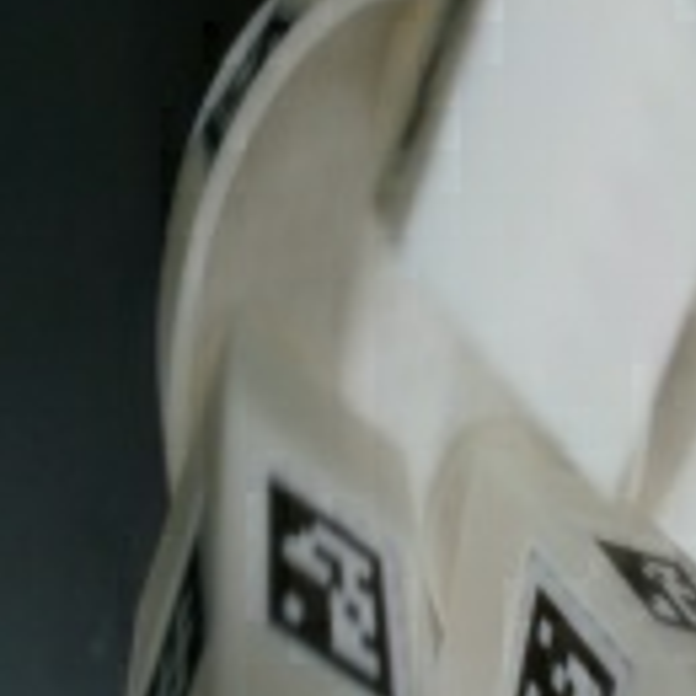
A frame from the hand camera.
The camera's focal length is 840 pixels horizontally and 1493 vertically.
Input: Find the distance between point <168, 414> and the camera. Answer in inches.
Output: Maybe 6.1 inches.
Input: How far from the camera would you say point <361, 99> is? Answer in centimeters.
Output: Roughly 17.3 centimeters from the viewpoint.
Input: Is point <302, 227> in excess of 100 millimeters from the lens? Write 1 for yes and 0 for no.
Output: 1
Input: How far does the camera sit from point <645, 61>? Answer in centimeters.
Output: 9.7 centimeters.
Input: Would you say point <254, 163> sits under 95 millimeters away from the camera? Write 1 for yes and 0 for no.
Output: 0
